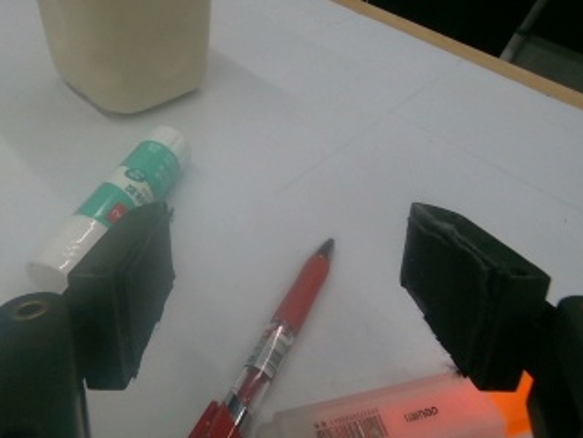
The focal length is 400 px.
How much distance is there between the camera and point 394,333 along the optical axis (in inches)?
6.77

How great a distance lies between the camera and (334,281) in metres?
0.184

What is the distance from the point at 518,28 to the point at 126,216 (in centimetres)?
169.3

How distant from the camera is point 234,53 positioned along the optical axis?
1.045ft

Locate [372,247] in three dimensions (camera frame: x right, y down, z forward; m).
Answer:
(0.040, 0.014, 0.203)

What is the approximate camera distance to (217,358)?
148 millimetres

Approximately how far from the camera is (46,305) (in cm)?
6.3

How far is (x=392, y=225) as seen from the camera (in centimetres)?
21.7

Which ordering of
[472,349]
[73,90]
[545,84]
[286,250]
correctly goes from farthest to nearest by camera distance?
[545,84], [73,90], [286,250], [472,349]

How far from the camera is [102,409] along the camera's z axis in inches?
5.01

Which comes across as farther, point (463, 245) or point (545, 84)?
point (545, 84)

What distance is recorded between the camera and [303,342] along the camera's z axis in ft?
0.526

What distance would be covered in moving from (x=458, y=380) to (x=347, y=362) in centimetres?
3.9

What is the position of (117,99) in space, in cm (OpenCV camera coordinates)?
(-10.0, -6.9, 22.0)

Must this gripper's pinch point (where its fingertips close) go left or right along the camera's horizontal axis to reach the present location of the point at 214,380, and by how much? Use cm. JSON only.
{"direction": "left", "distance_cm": 2.7}

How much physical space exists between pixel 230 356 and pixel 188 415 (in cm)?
2.5

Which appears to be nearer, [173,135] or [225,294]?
[225,294]

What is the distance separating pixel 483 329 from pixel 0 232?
18.6 cm

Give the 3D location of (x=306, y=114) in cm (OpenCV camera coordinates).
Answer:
(1.0, -7.2, 27.6)

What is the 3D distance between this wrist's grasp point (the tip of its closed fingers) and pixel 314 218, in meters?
0.097

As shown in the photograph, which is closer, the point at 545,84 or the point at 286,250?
the point at 286,250

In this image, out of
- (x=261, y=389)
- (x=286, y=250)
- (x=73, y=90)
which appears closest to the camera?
(x=261, y=389)

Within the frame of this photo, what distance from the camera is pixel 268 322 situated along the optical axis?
0.163 m

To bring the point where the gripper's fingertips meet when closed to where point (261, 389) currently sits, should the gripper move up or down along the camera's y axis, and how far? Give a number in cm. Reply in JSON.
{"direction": "down", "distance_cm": 5.3}

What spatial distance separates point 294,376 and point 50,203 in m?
0.138

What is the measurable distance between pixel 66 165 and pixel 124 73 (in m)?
0.059

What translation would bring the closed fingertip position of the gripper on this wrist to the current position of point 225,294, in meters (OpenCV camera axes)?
(-0.027, 0.026, 0.054)
